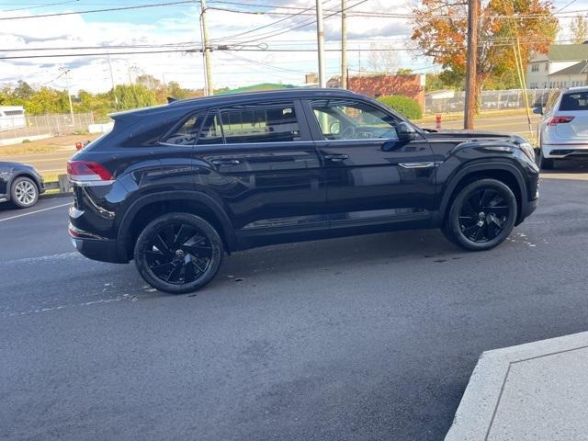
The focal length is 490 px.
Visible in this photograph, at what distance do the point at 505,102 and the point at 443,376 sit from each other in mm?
51388

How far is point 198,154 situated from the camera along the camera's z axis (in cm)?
472

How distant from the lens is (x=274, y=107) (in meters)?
4.96

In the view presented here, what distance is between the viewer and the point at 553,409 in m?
2.73

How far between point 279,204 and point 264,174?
1.13ft

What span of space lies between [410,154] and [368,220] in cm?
82

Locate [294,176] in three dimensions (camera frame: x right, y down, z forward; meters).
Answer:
(0.00, -0.44, 4.91)

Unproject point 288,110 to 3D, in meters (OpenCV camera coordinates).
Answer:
(-0.05, -1.12, 4.99)

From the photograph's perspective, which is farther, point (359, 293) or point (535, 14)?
point (535, 14)

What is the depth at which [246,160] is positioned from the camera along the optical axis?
15.7ft

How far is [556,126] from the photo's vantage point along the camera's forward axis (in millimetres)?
10344

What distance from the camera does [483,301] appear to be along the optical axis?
14.3 feet

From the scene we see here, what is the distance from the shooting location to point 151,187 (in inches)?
182

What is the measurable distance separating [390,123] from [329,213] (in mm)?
1169

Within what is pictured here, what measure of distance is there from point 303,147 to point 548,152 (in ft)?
25.8

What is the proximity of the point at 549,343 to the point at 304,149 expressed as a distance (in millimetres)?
2740

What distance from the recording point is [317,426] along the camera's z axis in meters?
2.84

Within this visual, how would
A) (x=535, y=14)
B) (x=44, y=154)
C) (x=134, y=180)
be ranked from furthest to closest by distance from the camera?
(x=535, y=14) > (x=44, y=154) > (x=134, y=180)

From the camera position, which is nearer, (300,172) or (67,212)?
(300,172)

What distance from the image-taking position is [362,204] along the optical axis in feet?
16.9

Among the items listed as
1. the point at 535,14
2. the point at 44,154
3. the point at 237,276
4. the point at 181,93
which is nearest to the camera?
the point at 237,276

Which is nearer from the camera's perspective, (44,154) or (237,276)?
(237,276)

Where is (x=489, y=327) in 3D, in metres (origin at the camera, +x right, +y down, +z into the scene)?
(1.55, 0.85, 3.89)
